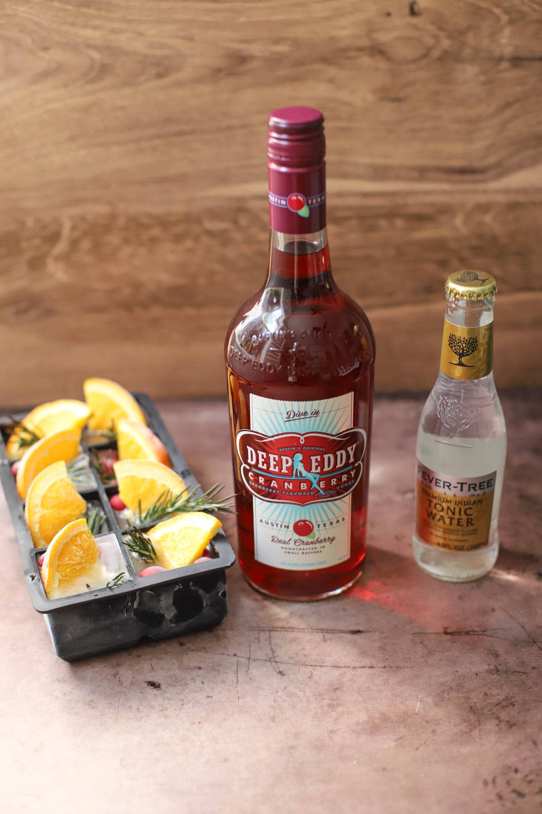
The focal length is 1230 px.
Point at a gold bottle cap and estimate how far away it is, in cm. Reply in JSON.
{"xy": [470, 285], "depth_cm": 72.5}
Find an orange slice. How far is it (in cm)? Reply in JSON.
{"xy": [49, 421], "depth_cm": 91.0}
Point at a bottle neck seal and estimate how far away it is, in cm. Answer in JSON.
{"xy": [296, 171], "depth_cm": 68.2}
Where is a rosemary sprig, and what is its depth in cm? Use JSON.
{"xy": [186, 503], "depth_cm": 81.0}
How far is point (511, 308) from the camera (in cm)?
101.6
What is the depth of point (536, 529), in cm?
86.9
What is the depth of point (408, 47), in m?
0.897
